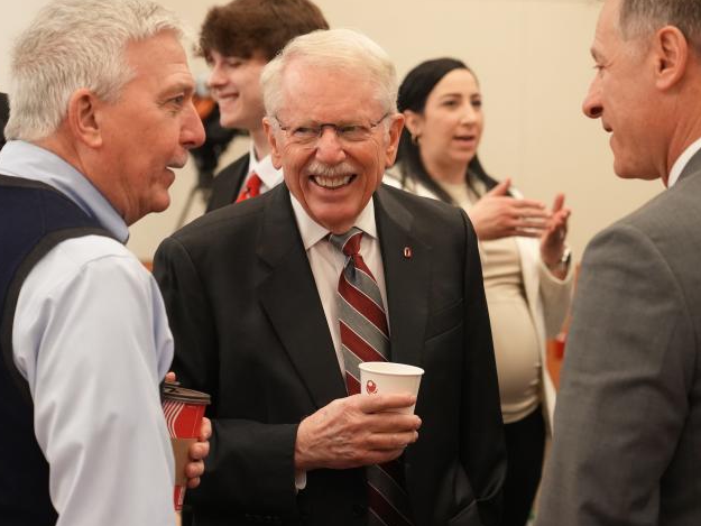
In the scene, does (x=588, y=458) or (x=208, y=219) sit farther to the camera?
(x=208, y=219)

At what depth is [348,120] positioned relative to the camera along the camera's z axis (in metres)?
2.16

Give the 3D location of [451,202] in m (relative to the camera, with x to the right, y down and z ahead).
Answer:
(0.33, -0.20, 3.66)

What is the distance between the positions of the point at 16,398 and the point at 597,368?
29.7 inches

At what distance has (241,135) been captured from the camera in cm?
582

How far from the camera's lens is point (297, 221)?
222 cm

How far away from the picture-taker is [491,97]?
632cm

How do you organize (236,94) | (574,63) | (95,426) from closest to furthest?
(95,426)
(236,94)
(574,63)

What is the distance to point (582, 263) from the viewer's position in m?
1.56

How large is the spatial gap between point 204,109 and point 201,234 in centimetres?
348

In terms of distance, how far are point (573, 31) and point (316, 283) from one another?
4.63m

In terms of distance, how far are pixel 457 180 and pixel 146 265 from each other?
8.35 ft

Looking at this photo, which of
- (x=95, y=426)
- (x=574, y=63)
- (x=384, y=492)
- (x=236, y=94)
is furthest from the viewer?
(x=574, y=63)

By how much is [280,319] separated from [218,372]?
0.16 meters

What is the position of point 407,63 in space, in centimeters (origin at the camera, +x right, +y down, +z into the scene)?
(31, -108, 617)

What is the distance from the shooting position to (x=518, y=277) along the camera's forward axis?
3.49 metres

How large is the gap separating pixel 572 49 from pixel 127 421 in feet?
17.7

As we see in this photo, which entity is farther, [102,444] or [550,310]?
[550,310]

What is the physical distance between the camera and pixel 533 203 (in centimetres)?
317

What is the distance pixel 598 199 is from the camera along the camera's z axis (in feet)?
21.4

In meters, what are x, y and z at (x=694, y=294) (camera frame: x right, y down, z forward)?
(0.44, 0.04, 1.43)

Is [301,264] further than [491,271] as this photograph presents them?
No

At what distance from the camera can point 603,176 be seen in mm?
6521
